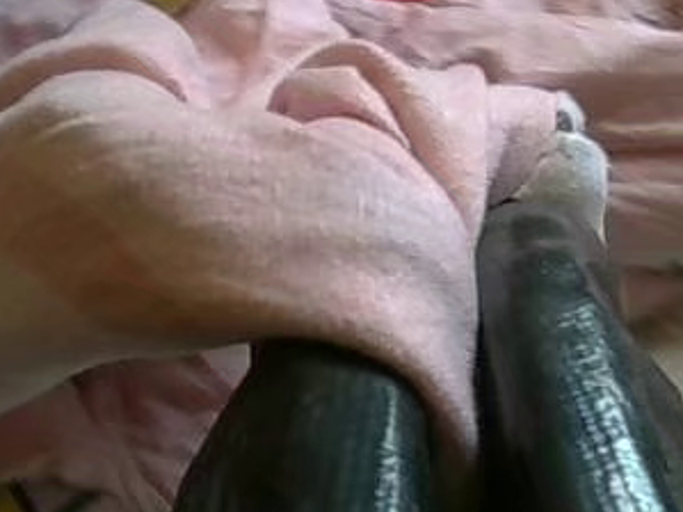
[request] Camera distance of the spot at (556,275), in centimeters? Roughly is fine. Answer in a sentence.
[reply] It's roughly 7 cm from the lens.
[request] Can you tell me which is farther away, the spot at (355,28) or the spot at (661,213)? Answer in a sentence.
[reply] I'd go with the spot at (355,28).
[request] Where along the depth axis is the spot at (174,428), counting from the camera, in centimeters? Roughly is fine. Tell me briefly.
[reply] Maybe 38 cm.
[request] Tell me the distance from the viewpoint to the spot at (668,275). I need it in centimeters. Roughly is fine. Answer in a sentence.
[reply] Its depth is about 42 cm.
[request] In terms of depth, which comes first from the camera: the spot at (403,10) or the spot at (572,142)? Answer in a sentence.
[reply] That would be the spot at (572,142).
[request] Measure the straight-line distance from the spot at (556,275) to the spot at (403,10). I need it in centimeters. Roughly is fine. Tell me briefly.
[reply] Just about 43 cm.
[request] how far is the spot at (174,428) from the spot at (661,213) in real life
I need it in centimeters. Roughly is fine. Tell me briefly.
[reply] Somewhere around 23 cm.
